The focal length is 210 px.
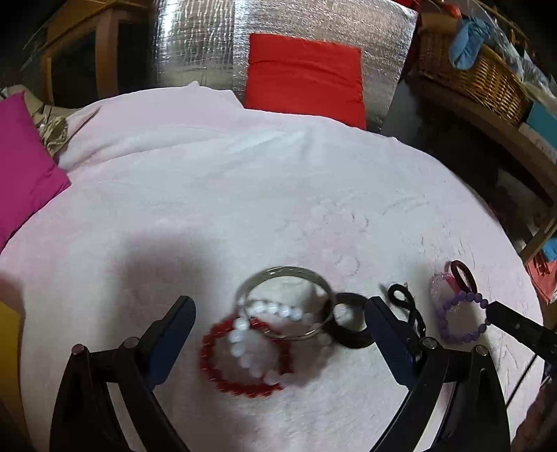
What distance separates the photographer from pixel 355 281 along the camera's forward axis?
16.8cm

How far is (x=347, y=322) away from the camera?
14.4cm

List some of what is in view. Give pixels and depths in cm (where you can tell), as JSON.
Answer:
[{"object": "white bead bracelet", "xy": [244, 334]}, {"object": "dark ring", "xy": [352, 341]}, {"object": "red bead bracelet", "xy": [223, 369]}, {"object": "magenta cushion", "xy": [24, 163]}, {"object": "black hair tie", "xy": [406, 306]}, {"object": "pale pink towel", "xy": [244, 209], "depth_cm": 20.9}]

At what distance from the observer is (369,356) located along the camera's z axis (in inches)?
4.99

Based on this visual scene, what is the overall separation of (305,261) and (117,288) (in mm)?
160

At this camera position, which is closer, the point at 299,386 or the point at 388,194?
the point at 299,386

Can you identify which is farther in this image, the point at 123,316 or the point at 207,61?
the point at 207,61

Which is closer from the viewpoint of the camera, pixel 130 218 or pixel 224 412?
pixel 224 412

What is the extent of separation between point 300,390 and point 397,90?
1033mm

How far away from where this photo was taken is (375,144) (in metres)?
0.421

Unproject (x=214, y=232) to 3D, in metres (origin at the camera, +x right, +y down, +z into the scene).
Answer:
(-0.057, -0.006, 0.186)

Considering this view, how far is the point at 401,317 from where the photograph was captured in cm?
14.8

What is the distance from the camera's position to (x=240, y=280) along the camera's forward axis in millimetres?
159

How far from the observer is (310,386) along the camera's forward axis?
0.370 ft

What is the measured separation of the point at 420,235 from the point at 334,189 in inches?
4.82

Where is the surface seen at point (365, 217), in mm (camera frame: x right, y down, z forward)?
(98, -24, 224)

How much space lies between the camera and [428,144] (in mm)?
768

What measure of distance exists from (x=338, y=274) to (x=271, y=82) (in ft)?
1.986
